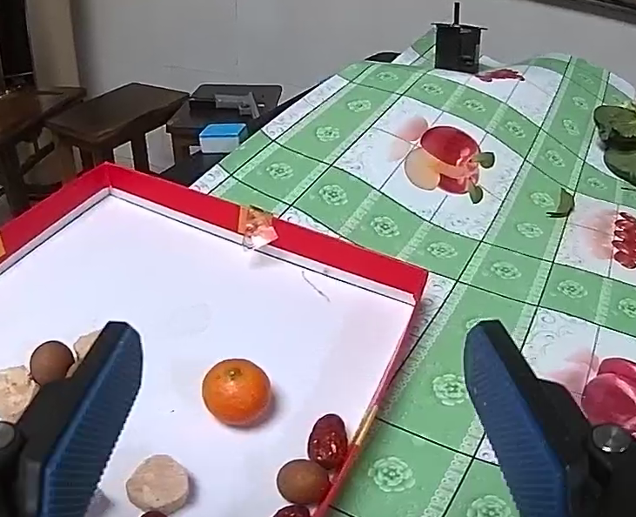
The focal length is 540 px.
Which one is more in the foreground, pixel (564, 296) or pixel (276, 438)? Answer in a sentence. Pixel (276, 438) is nearer.
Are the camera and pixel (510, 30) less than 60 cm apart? No.
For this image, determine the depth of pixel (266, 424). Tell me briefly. 25.8 cm from the camera.
